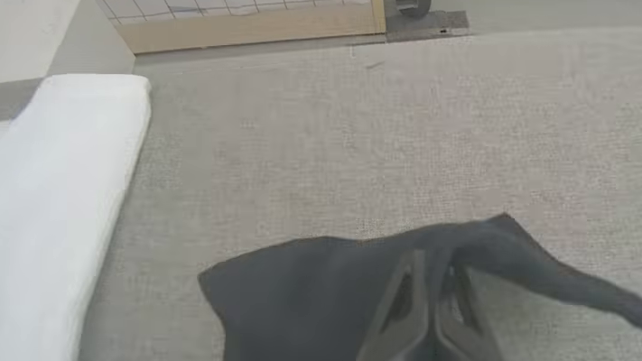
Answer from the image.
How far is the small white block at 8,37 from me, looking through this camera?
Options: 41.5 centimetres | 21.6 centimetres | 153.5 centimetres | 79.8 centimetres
79.8 centimetres

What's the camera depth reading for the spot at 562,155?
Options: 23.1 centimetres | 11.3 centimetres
23.1 centimetres

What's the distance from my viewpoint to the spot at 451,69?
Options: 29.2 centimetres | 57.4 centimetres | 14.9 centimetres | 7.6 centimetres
29.2 centimetres

